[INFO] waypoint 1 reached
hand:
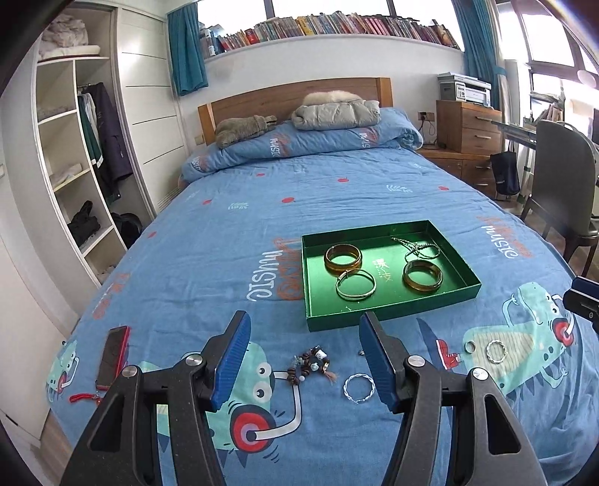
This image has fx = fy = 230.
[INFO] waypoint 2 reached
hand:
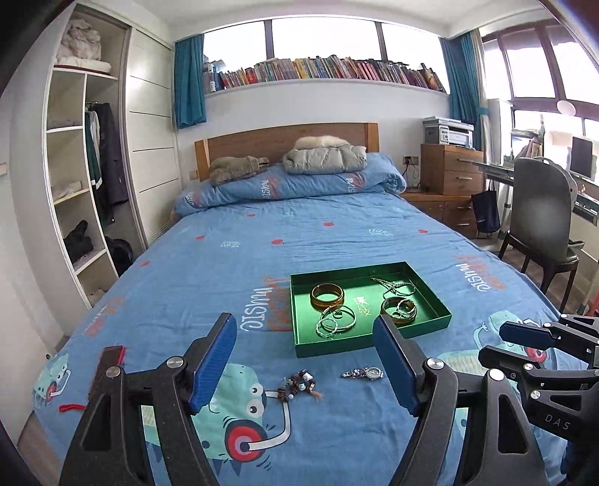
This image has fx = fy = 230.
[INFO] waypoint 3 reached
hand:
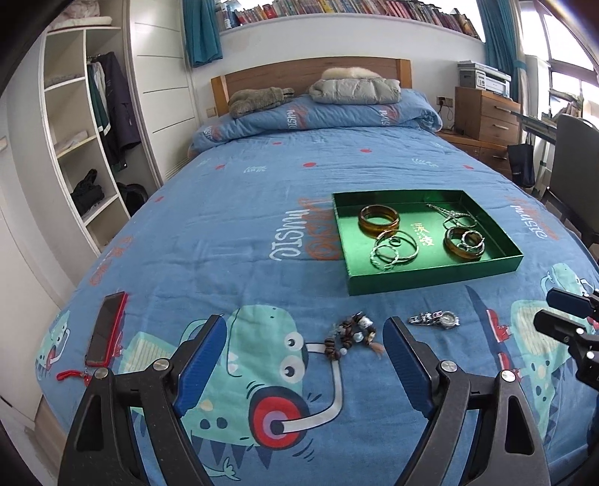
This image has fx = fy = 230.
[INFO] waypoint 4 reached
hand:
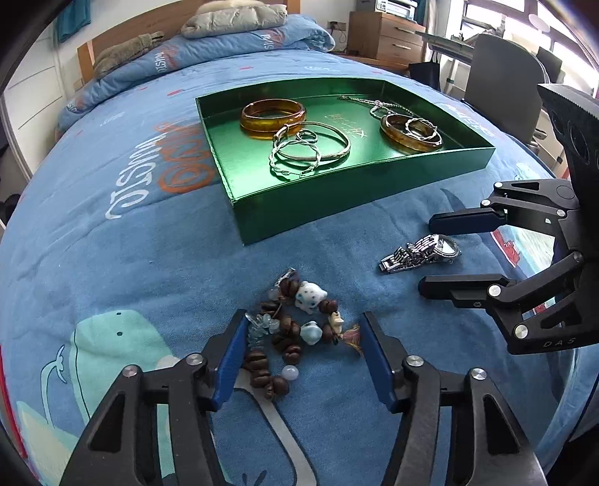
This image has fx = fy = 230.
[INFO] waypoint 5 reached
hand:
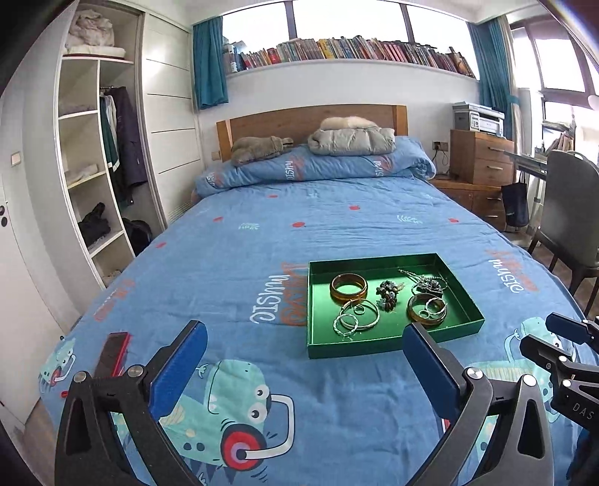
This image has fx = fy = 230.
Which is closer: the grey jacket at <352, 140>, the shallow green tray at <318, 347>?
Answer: shallow green tray
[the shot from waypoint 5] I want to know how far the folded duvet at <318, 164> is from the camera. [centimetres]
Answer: 130.8
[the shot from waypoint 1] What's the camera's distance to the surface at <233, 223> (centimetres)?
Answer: 66.7
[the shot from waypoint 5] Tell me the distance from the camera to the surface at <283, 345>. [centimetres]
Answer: 34.7
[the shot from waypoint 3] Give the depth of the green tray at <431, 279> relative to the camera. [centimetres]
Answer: 26.4
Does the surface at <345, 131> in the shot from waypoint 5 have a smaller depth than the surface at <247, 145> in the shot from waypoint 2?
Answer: yes
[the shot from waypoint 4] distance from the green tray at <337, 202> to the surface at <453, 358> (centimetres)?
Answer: 11.8
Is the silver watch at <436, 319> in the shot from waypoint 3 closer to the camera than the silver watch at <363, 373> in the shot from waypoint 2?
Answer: yes
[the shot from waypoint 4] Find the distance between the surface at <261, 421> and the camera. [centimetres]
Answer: 8.6
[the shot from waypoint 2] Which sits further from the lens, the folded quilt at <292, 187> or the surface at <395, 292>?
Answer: folded quilt at <292, 187>
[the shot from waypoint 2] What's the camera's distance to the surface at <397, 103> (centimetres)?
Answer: 161.3
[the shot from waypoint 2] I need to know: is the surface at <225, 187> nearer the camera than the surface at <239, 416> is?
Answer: no
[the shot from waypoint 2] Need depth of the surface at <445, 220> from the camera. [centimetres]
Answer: 169.4
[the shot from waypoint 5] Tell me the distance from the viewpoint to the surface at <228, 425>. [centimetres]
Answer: 23.5
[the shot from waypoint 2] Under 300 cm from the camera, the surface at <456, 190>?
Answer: yes
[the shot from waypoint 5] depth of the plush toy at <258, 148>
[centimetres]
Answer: 132.5
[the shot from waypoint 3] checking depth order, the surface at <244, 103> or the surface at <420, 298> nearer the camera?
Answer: surface at <420, 298>
